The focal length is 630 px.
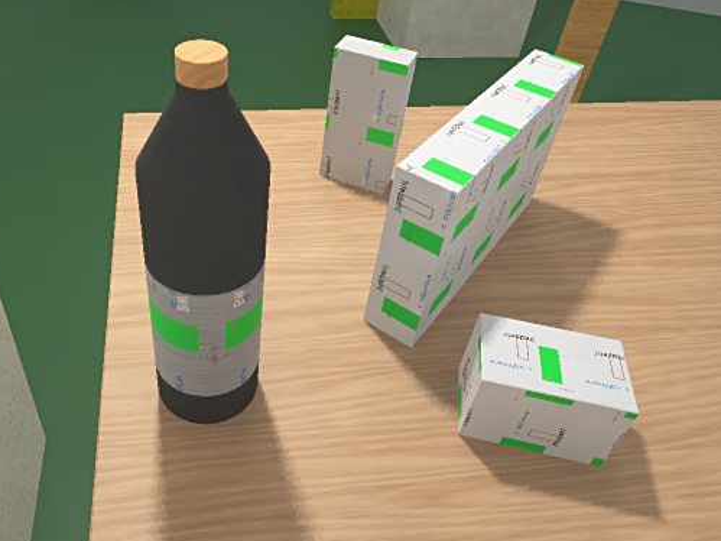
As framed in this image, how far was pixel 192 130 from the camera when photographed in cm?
35.6

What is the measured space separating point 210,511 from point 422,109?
2.209 feet

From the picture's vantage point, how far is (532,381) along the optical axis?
0.517m

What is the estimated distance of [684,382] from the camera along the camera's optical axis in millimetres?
645

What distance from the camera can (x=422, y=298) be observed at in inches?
22.71

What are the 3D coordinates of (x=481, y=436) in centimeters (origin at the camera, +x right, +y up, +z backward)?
(9.9, -13.6, -55.9)

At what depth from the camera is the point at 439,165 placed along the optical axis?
1.701ft

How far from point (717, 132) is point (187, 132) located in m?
0.925

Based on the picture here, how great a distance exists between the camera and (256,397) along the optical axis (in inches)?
21.85

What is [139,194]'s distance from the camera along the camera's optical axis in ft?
1.268

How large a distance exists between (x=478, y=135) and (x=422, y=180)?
0.296 ft

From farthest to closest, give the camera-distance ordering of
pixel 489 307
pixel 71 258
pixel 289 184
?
pixel 71 258 > pixel 289 184 > pixel 489 307

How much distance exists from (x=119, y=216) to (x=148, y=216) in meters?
0.337

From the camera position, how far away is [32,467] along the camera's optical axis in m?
1.231

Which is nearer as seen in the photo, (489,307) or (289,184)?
(489,307)

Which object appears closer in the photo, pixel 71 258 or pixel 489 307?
pixel 489 307

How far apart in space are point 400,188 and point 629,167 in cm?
51.9

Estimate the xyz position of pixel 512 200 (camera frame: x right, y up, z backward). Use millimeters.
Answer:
(162, 77, -708)

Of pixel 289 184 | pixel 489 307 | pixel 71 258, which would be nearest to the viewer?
pixel 489 307

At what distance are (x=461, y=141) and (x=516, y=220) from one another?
0.265 m

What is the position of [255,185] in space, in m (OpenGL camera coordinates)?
(-0.065, 0.052, -0.385)

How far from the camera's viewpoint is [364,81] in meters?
0.700
